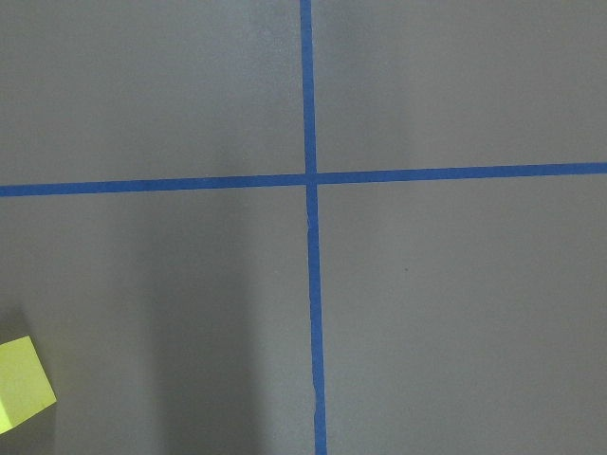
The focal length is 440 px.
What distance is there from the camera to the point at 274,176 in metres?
0.392

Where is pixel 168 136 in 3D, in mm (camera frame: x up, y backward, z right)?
(81, -394, -122)

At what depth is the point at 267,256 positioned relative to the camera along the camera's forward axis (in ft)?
1.276

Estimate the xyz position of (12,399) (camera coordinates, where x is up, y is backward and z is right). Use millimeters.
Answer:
(-133, -332, -222)

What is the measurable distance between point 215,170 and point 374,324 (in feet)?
0.646

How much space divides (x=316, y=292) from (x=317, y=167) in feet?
0.367

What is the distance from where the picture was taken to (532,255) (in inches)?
15.34

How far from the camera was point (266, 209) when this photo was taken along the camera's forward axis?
391 millimetres

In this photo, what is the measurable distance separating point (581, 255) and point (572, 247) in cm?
1.1

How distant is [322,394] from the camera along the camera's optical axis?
384mm

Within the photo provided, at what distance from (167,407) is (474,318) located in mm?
281

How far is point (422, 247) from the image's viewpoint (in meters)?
0.390

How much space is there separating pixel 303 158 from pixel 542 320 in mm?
256

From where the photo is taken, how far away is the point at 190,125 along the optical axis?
394 millimetres

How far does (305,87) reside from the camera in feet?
1.298

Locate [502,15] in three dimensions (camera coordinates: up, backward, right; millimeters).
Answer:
(192, -399, 181)

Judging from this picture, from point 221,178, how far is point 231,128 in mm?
46

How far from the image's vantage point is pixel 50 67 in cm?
39.6
